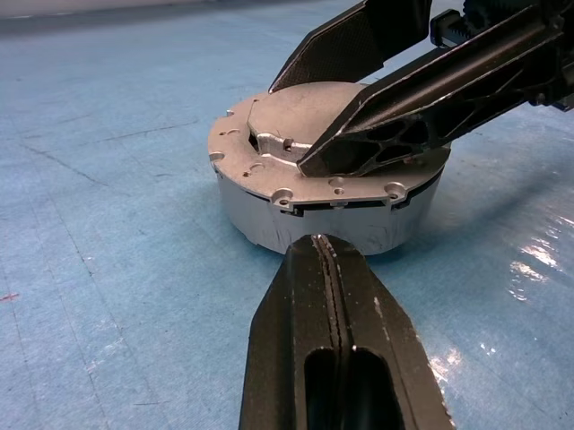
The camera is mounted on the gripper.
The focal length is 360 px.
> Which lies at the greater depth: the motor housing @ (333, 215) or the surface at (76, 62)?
The surface at (76, 62).
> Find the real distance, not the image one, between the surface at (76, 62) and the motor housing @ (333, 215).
Approx. 13.4 inches.
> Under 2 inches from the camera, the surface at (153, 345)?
No.
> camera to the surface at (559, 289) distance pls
Approx. 5.1 inches.
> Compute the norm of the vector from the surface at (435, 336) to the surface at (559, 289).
Approx. 2.2 inches.
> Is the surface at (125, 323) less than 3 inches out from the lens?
No.
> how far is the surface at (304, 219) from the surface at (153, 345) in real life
Approx. 2.5 inches.
